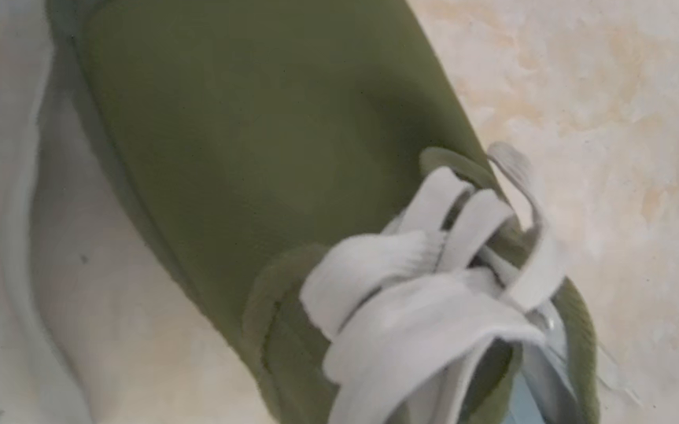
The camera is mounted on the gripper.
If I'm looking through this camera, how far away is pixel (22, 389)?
approx. 13.7 centimetres

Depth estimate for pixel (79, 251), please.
approx. 14.4 centimetres

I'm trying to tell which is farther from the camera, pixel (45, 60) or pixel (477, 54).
pixel (477, 54)

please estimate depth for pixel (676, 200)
approx. 28.2 centimetres

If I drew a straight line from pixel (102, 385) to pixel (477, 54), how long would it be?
approx. 17.1 centimetres

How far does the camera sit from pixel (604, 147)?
approx. 25.1 centimetres

